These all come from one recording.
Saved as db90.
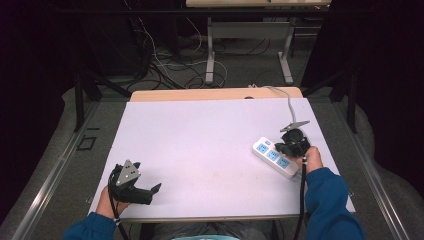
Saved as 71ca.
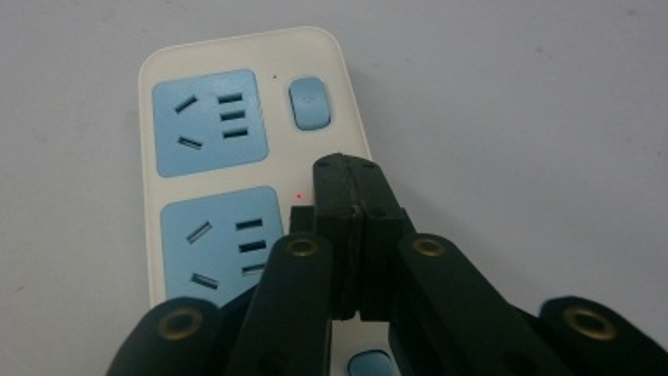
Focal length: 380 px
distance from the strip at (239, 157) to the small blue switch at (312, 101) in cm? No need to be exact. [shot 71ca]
3
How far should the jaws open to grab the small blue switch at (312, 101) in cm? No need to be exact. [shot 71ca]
1
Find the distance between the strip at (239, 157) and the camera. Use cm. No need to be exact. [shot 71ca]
12
